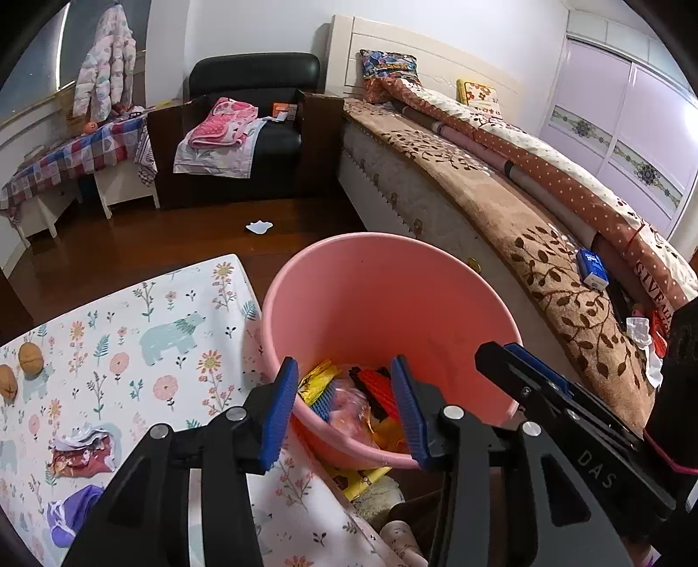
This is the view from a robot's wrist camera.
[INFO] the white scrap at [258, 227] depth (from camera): 43.1 inches
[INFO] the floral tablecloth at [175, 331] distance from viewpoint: 7.8 inches
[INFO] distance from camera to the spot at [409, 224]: 28.2 inches
